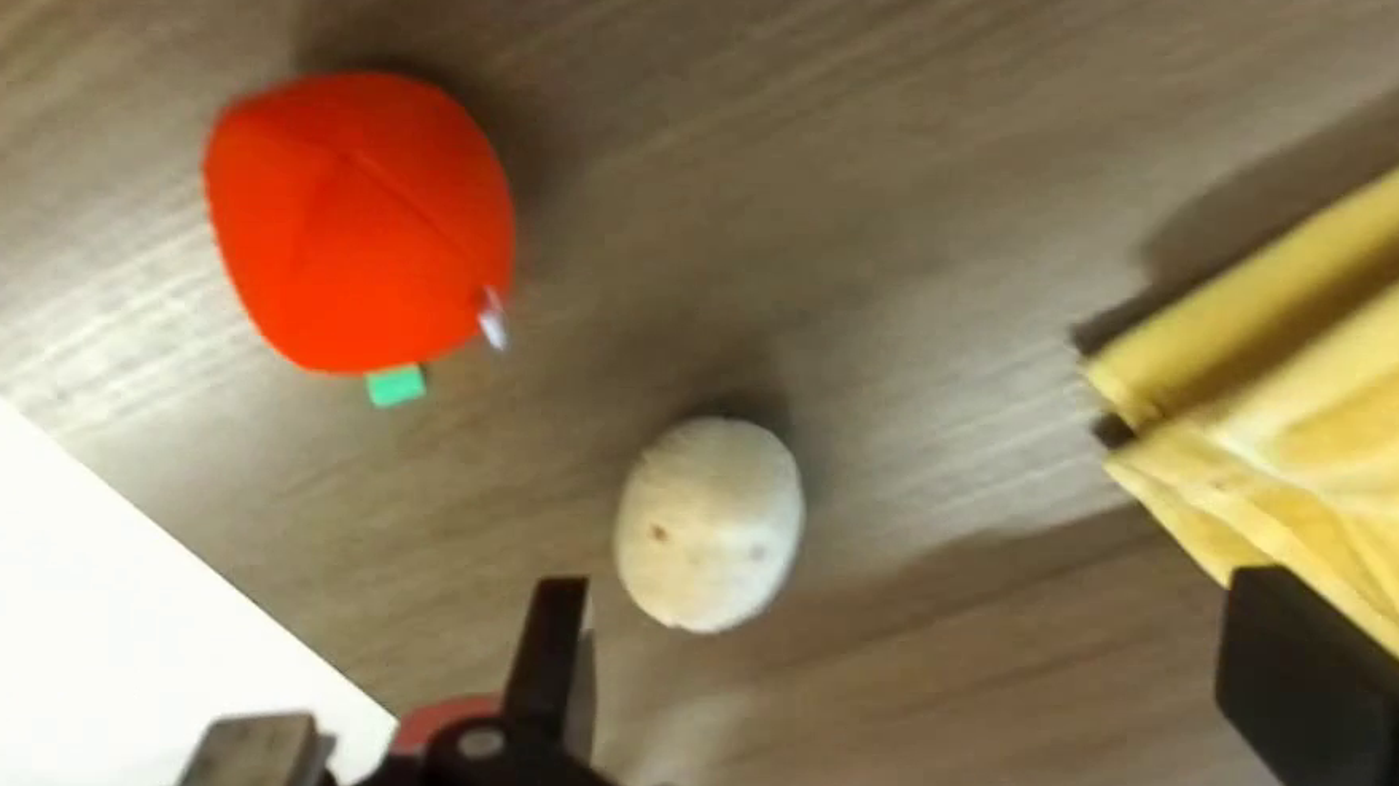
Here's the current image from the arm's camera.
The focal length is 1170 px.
1. Determine whether the potato near column 710, row 522 is wider than 4 inches. True or false?
false
2. How far from the camera would you say the potato near column 710, row 522 is in inches?
9.9 inches
